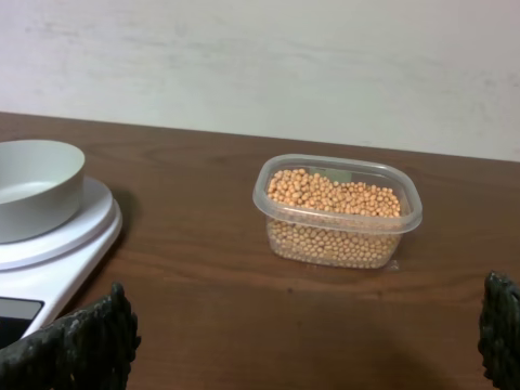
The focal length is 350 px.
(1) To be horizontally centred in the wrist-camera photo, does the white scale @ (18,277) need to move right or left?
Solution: right
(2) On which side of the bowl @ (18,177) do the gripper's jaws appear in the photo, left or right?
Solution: right
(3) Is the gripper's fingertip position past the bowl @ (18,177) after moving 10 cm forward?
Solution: no
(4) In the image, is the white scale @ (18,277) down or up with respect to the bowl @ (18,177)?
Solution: down
